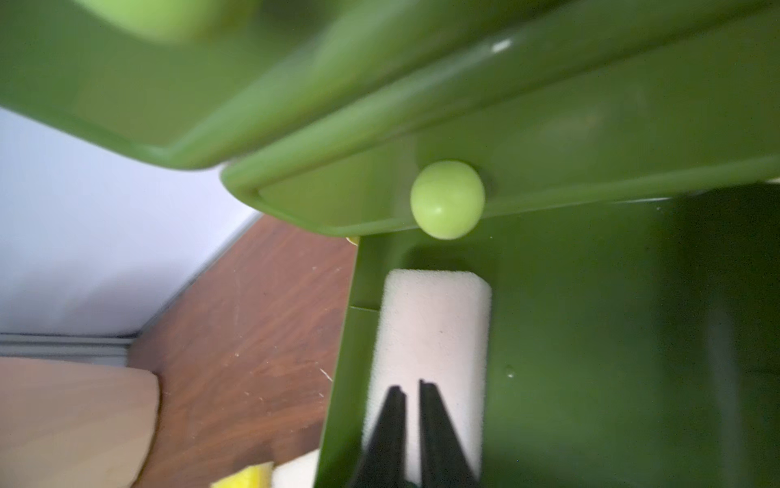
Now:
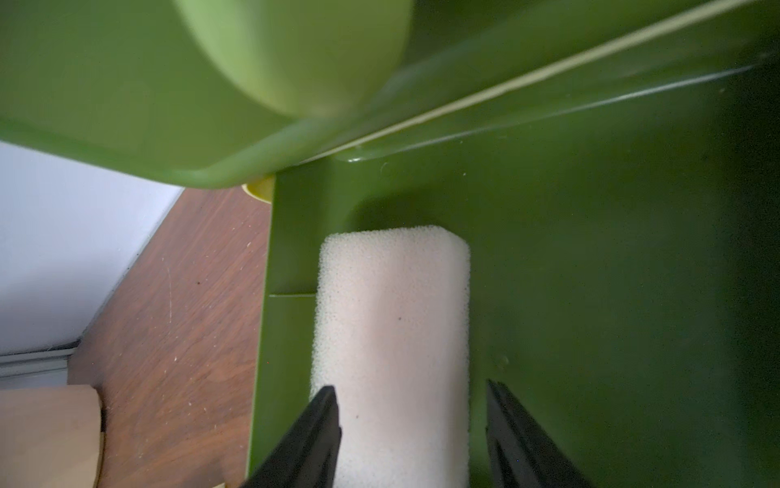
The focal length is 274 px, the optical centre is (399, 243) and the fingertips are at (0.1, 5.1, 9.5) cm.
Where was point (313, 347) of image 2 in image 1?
[374, 348]
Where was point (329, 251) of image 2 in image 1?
[392, 281]
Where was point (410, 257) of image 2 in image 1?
[451, 290]
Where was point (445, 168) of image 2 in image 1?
[477, 232]
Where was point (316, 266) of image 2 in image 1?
[381, 290]
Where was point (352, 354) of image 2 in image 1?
[404, 354]
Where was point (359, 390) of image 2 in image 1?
[408, 380]
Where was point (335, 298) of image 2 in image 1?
[394, 314]
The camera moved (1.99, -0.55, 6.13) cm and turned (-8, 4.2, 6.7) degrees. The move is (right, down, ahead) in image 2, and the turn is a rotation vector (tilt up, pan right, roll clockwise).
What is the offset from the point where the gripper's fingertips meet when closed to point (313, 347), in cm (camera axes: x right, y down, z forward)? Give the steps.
Match in image 1: (374, 348)
Lens distortion: small
Without the rotation = (374, 348) rotated by (8, -4.2, -6.7) degrees = (365, 310)
Disparity in x = 365 − 313 = 52 px
Pixels from centre = 365 − 399 = -34 px
Depth = (focal length × move right − pixels from centre × move ahead) ÷ disparity = (274 × 1.99 − (-34) × 6.13) ÷ 52 = (545.26 − (-208.42)) ÷ 52 = 753.68 ÷ 52 = 14.5 cm
Right of the camera ≈ -4.6 cm
Down from the camera ≈ 5.2 cm
Offset = (right, down, depth) − fingertips = (-4.6, 5.2, 14.5) − (0.1, 5.1, 9.5) = (-4.7, 0.1, 5.0) cm
Between the fingers? no
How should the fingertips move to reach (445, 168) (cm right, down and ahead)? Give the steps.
Match in image 1: (477, 232)
Lens distortion: small, but non-square pixels can throw off triangulation
Depth ≈ 13.2 cm
Right of the camera ≈ 2.2 cm
Down from the camera ≈ -3.4 cm
Offset = (right, down, depth) − fingertips = (2.2, -3.4, 13.2) − (0.1, 5.1, 9.5) = (2.1, -8.5, 3.7) cm
Between the fingers? no
